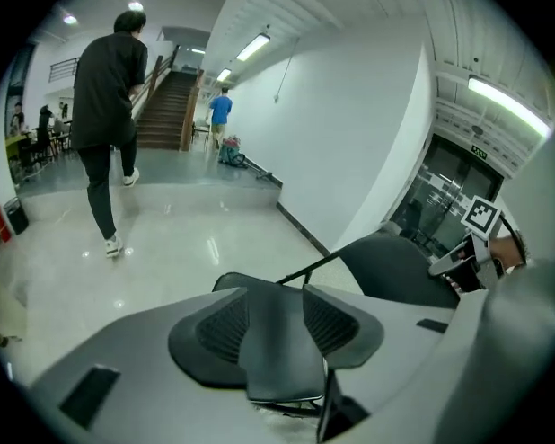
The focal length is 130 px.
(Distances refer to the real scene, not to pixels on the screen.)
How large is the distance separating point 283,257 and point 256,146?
6.894 feet

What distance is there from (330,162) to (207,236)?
52.80 inches

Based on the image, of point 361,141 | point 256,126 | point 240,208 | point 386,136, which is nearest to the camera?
point 386,136

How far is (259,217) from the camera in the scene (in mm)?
1604

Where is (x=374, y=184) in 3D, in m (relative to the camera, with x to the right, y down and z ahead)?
(0.794, -0.302, 0.949)

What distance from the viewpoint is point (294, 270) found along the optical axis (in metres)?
1.12

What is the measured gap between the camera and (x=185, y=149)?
87.89 inches

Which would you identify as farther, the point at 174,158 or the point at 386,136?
the point at 174,158

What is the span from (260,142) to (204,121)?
109.46 inches

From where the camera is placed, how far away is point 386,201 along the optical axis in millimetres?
1519

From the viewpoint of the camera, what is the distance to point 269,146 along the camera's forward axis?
1989mm

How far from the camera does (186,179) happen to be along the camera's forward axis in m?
1.25

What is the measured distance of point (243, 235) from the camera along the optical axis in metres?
1.26

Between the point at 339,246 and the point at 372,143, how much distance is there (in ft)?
3.37

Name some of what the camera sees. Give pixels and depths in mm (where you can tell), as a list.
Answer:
- seat [280,361]
- staircase [172,111]: 2198 mm

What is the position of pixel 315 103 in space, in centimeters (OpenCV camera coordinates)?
(44.1, -136.9, 124.3)

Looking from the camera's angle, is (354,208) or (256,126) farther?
(256,126)

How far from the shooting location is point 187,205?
50.24 inches
